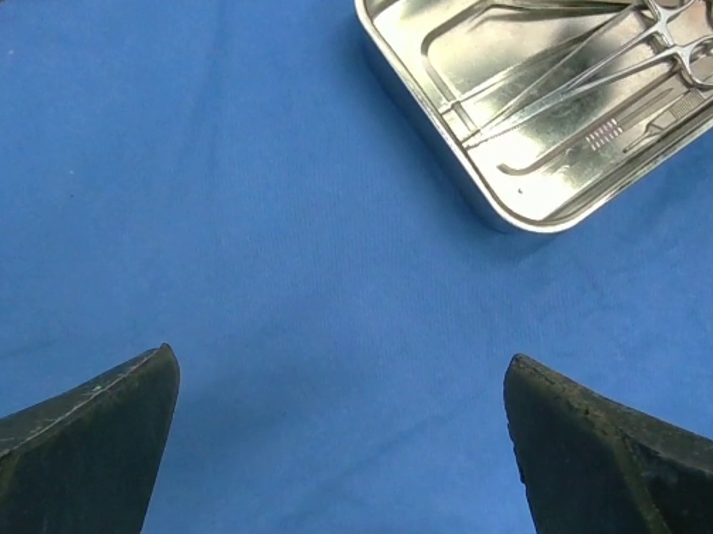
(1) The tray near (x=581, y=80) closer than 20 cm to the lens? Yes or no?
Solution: no
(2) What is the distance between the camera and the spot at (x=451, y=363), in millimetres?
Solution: It's about 283 mm away.
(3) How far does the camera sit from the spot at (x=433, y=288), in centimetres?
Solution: Roughly 28.8 cm from the viewpoint.
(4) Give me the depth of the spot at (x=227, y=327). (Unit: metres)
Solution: The depth is 0.277 m.
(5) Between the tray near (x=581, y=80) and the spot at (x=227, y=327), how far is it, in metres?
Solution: Straight line: 0.233 m.
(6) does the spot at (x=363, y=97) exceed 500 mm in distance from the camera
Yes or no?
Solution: no
